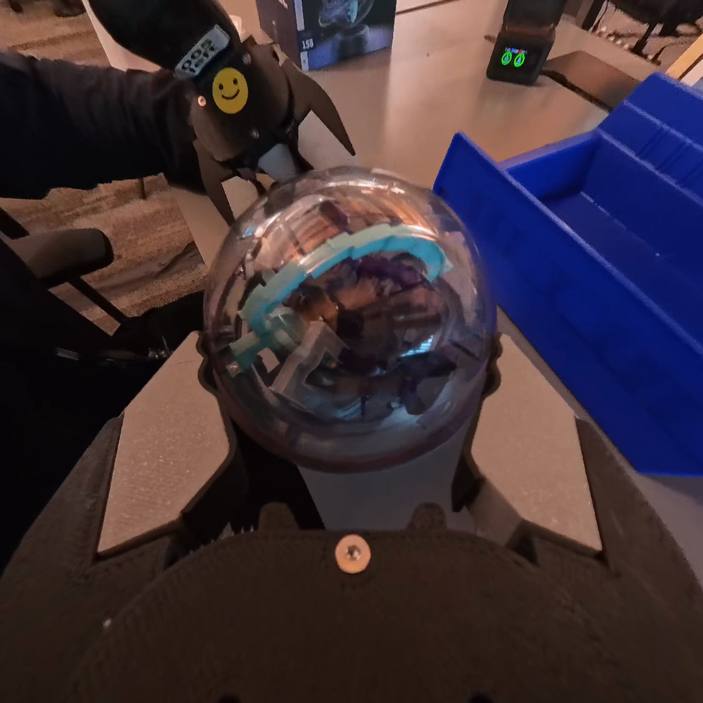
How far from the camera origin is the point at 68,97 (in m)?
0.286

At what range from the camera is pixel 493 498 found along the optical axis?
0.207 feet

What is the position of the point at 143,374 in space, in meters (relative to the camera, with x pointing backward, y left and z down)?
(-0.303, 0.214, 0.024)

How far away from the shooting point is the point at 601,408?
218mm

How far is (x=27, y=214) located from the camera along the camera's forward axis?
4.584 feet

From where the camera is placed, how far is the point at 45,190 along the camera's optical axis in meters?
0.323

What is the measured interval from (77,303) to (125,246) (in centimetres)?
31.8

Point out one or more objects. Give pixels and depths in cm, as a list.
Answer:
- maze ball [350, 323]: 12.0 cm
- blue plastic bin [608, 285]: 17.1 cm
- dark box [334, 30]: 44.3 cm

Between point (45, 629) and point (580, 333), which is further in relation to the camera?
point (580, 333)

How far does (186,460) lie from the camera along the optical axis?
69 mm

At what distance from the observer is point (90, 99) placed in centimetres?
28.9

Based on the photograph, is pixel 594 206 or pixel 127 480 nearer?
pixel 127 480

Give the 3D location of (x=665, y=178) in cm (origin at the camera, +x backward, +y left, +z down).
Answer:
(-27.7, -29.4, -16.2)

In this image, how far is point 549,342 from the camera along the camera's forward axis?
0.237 metres

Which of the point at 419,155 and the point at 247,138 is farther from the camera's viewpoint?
the point at 419,155

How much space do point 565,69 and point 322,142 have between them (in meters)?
0.544

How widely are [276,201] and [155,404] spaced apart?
9.8cm

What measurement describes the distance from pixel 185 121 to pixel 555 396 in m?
0.389
